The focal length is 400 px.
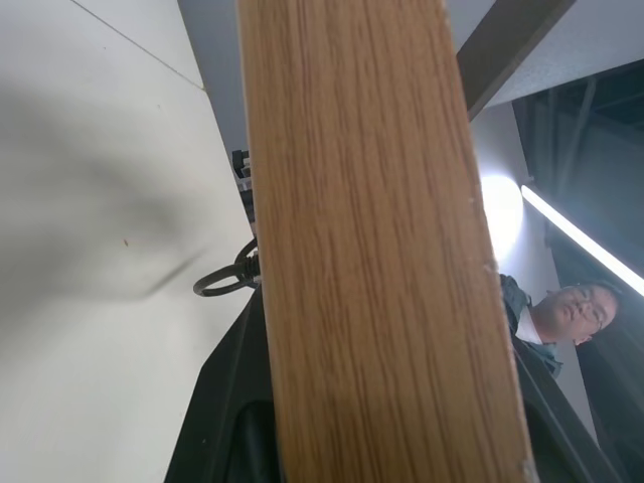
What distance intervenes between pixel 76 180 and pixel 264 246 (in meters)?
0.24

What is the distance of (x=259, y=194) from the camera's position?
0.06 m

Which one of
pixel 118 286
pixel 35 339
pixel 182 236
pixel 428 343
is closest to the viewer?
pixel 428 343

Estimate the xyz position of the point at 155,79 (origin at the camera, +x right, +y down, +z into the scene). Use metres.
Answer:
(-0.178, -0.175, 0.421)

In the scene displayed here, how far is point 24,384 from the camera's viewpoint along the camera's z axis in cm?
17.2

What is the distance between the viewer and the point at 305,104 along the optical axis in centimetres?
6.3

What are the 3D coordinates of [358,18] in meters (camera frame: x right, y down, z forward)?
(0.006, -0.036, 0.063)

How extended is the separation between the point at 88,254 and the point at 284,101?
222 mm

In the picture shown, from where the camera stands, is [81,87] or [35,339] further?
[81,87]

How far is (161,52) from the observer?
0.46m

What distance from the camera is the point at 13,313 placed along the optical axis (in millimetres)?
176

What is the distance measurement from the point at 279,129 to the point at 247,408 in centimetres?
4.5

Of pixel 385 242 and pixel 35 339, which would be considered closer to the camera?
pixel 385 242

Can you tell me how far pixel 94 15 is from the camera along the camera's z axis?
32.9 centimetres

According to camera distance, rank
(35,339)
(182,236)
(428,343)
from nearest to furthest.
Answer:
(428,343)
(35,339)
(182,236)

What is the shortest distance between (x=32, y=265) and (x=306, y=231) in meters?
0.19

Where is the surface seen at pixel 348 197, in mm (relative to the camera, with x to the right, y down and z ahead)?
(4, -7, 61)

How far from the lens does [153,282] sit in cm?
29.9

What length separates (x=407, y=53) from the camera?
6.1 cm

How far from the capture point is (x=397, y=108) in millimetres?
61

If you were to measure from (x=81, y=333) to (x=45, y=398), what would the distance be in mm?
40

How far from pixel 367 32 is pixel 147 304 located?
0.881ft

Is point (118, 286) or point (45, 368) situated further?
point (118, 286)
